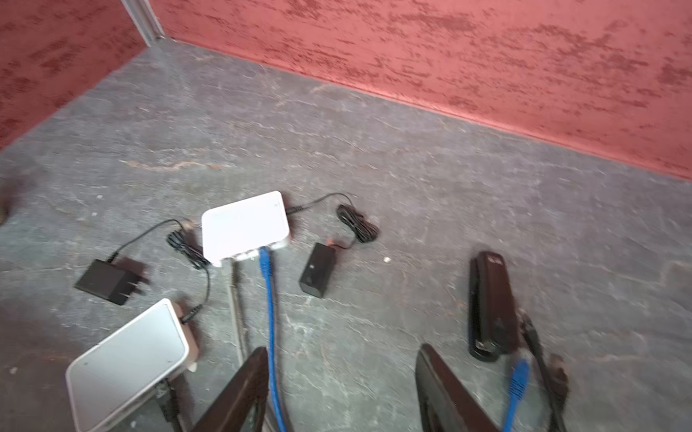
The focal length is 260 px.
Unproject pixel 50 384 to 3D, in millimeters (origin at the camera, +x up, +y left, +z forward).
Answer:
(-163, 306, 268)

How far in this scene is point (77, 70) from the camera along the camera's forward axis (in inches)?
20.95

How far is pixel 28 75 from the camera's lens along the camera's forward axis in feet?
1.54

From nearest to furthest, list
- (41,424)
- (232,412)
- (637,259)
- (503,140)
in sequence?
(232,412) → (41,424) → (637,259) → (503,140)

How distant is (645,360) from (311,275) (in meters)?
0.35

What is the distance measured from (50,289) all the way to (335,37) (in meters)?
0.54

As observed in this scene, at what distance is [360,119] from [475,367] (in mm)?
370

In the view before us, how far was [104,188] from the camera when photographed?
0.39 m

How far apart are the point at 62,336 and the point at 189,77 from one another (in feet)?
1.50

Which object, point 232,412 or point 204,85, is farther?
point 204,85

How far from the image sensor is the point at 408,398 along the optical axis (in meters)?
0.27

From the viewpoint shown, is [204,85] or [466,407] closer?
[466,407]

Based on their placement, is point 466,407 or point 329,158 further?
point 329,158

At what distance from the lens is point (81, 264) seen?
13.03 inches

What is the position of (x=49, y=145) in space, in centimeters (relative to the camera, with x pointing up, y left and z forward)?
(11.3, 50.5, 43.3)

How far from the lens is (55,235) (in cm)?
35.2

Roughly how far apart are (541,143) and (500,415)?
37.1cm

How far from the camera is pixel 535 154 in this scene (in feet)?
1.37

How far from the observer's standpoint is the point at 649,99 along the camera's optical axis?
1.180ft

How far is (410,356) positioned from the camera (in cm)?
28.4

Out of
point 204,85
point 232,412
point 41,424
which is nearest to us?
point 232,412

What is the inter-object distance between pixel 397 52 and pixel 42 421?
61.6 cm

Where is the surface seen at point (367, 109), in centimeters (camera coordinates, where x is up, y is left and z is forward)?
(17.9, -3.8, 47.2)
